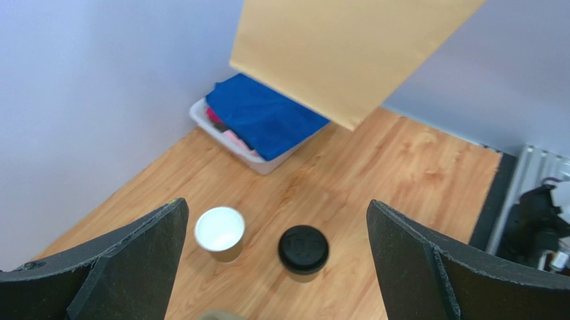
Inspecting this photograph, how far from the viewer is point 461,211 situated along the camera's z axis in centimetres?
69.2

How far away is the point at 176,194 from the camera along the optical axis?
73.5 cm

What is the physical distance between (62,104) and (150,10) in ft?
0.793

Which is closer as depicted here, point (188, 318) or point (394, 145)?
point (188, 318)

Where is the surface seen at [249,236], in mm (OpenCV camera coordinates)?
(-75, 160, 661)

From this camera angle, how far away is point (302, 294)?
583 mm

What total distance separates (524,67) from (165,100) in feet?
2.645

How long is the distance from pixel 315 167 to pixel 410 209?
0.234m

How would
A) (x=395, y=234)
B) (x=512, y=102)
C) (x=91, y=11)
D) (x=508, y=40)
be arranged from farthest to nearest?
(x=512, y=102) → (x=508, y=40) → (x=91, y=11) → (x=395, y=234)

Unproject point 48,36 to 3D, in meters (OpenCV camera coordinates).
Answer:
(-0.372, -0.195, 0.495)

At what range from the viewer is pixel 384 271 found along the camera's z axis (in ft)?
0.405

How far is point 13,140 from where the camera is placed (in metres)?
0.517

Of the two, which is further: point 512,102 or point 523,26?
point 512,102

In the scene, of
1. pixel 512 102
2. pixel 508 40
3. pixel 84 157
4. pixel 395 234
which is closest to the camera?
pixel 395 234

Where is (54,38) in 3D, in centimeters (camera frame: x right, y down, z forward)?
(-36.8, -19.5, 50.3)

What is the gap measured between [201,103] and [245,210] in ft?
0.930

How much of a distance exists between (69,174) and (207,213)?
0.297 metres

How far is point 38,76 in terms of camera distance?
507mm

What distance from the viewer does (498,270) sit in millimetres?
71

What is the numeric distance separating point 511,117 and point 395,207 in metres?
0.391

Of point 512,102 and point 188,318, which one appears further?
point 512,102

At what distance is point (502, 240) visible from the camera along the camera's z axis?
640mm

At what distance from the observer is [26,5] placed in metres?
0.454
